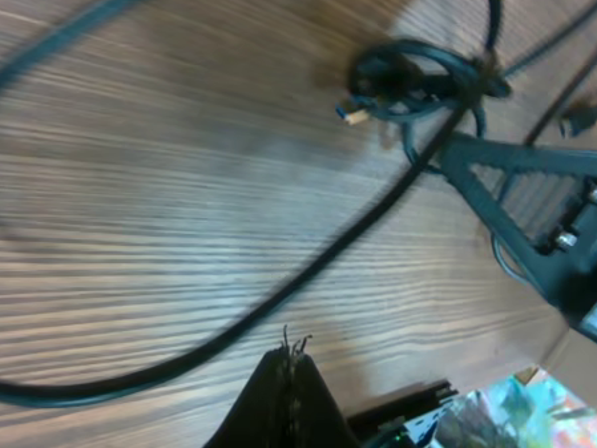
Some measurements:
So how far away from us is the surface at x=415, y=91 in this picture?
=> 0.215 m
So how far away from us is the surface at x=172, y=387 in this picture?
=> 0.265 m
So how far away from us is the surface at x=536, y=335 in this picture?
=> 0.687 m
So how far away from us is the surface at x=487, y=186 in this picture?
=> 0.199 m
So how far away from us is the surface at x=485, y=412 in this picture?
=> 2.260 m
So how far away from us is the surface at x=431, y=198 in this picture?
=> 0.306 m
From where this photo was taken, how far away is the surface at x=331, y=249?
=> 0.275 m
